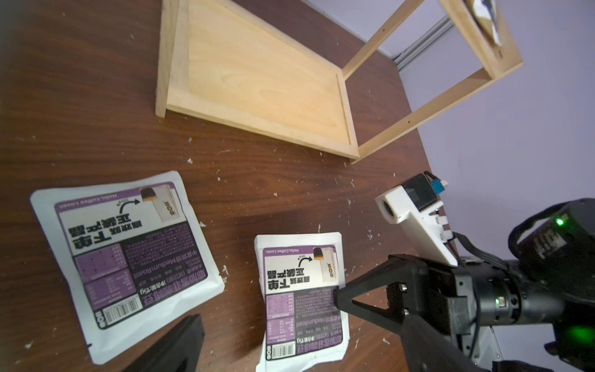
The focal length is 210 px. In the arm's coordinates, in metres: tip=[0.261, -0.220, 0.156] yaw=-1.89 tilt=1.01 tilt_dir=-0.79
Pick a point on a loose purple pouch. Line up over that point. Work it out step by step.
Loose purple pouch: at (128, 257)
Going straight down, the gripper lands at: (211, 300)
Gap right in the image ≈ -0.073 m
Gap up in the image ≈ 0.033 m
Image right, in the arm's axes = (cos(yaw), sin(yaw)) = (cos(-1.89), sin(-1.89)) = (-0.314, -0.949)
Image up, in the arm's axes = (-sin(yaw), cos(yaw)) = (0.949, -0.314)
Move = gap right · image right + gap up · image up = -0.073 · (-0.314, -0.949) + 0.033 · (0.949, -0.314) = (0.054, 0.059) m
Goal = tip + move = (0.261, -0.220) + (0.054, 0.059) = (0.315, -0.161) m
Length of the move = √(0.054² + 0.059²) = 0.080 m
Lined up before the move (within 0.02 m)? 0.080 ≥ 0.02, so no
